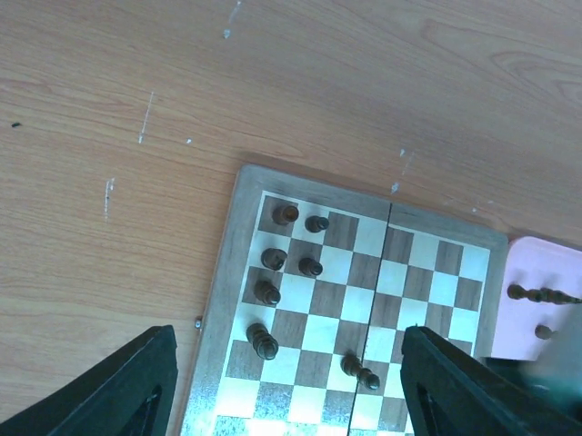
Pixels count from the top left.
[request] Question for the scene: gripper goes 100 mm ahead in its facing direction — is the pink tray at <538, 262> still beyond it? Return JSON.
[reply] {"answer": true}
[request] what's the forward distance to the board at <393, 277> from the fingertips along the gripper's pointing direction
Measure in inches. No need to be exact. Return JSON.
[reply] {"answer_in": 8}
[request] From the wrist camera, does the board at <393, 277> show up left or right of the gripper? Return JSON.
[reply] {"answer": "right"}
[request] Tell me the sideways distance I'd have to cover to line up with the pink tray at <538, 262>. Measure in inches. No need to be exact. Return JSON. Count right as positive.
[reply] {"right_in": 11}
